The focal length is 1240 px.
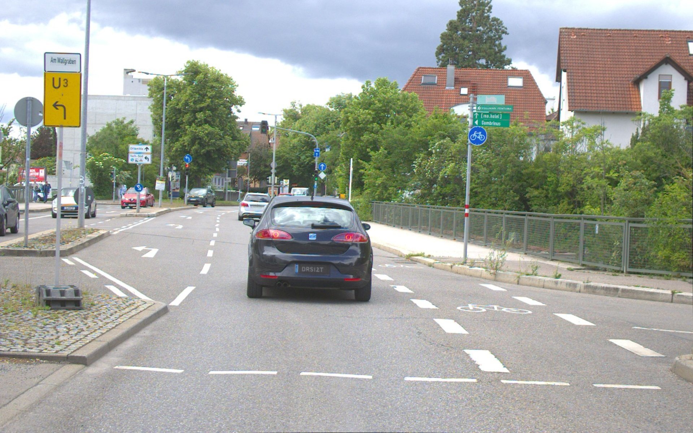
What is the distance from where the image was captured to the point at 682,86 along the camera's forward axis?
6565 centimetres

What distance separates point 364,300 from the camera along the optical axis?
1616 centimetres

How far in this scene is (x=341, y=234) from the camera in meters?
16.2

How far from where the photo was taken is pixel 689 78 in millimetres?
65545

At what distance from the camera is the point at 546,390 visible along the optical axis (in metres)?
9.86

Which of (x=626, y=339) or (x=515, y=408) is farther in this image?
(x=626, y=339)

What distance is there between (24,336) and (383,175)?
54.8 meters

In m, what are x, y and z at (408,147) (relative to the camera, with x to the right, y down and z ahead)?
(3.33, -3.34, 63.77)

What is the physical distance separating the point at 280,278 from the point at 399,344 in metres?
3.88

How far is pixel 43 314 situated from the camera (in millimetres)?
12627

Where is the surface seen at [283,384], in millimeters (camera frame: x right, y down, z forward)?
(-477, 1337, 9679)

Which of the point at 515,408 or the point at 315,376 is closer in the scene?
the point at 515,408

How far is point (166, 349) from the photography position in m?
11.4

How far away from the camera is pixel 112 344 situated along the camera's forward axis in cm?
1114

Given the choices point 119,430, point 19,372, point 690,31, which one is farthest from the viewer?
point 690,31

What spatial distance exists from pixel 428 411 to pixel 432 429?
2.29 ft

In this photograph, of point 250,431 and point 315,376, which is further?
point 315,376

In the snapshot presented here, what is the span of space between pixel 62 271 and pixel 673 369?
11.8 metres

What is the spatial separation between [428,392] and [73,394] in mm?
2682

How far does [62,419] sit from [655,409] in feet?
14.1

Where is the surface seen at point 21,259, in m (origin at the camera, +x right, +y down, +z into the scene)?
(-5.93, 0.87, 22.71)

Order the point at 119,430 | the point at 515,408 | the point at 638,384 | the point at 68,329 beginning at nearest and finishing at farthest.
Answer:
the point at 119,430 → the point at 515,408 → the point at 638,384 → the point at 68,329

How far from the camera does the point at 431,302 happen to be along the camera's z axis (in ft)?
58.2
